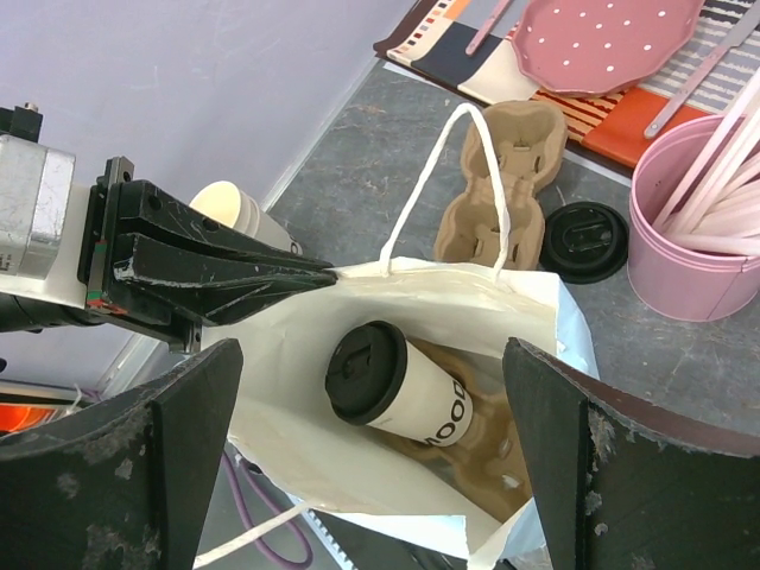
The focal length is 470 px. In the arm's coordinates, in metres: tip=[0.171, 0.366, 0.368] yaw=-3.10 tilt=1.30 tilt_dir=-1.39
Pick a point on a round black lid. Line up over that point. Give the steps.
Round black lid: pixel (584, 248)
Where the gripper would land: (541, 435)
Gap right in the picture ≈ 0.068 m
Gap up in the picture ≈ 0.172 m
Picture right, in the arm's axes = (cos(yaw), sin(yaw)) = (cos(-3.10), sin(-3.10)) = (-0.999, -0.042)
Picture up, in the arm's axes = (-sin(yaw), cos(yaw)) = (0.042, -0.999)
Move = gap right × picture right + gap up × picture up = 0.068 × (-0.999, -0.042) + 0.172 × (0.042, -0.999) = (-0.061, -0.175) m
Goal = tip + move = (0.171, 0.366) + (-0.061, -0.175) = (0.110, 0.191) m
Length of the move = √((-0.061)² + (-0.175)²) = 0.185 m
Already lined up (within 0.02 m)? 0.185 ≥ 0.02, so no
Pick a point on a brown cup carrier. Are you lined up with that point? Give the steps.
Brown cup carrier: pixel (529, 130)
Where the gripper would land: (541, 435)
Gap right in the picture ≈ 0.037 m (as if seen from straight overhead; perspective puts the point's pixel left of the landing spot)
Gap up in the picture ≈ 0.317 m
Picture right, in the arm's axes = (cos(yaw), sin(yaw)) = (cos(-3.10), sin(-3.10)) = (-0.999, -0.042)
Picture up, in the arm's axes = (-sin(yaw), cos(yaw)) = (0.042, -0.999)
Move = gap right × picture right + gap up × picture up = 0.037 × (-0.999, -0.042) + 0.317 × (0.042, -0.999) = (-0.024, -0.318) m
Goal = tip + move = (0.171, 0.366) + (-0.024, -0.318) = (0.147, 0.048) m
Length of the move = √((-0.024)² + (-0.318)²) = 0.319 m
Lined up (within 0.02 m)? 0.319 ≥ 0.02, so no
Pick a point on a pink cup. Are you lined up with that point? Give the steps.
Pink cup: pixel (684, 284)
Where the gripper would land: (541, 435)
Gap right in the picture ≈ 0.130 m
Gap up in the picture ≈ 0.093 m
Picture right, in the arm's axes = (cos(yaw), sin(yaw)) = (cos(-3.10), sin(-3.10)) = (-0.999, -0.042)
Picture up, in the arm's axes = (-sin(yaw), cos(yaw)) = (0.042, -0.999)
Move = gap right × picture right + gap up × picture up = 0.130 × (-0.999, -0.042) + 0.093 × (0.042, -0.999) = (-0.126, -0.098) m
Goal = tip + move = (0.171, 0.366) + (-0.126, -0.098) = (0.045, 0.268) m
Length of the move = √((-0.126)² + (-0.098)²) = 0.160 m
Lined up (within 0.02 m)? 0.160 ≥ 0.02, so no
